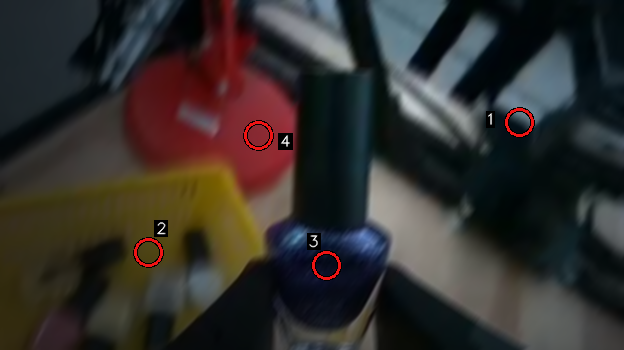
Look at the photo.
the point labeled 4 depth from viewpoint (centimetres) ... 36.9
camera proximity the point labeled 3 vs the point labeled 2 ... point labeled 3
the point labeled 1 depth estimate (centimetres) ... 52.9
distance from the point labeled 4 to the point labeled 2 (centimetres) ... 13.1
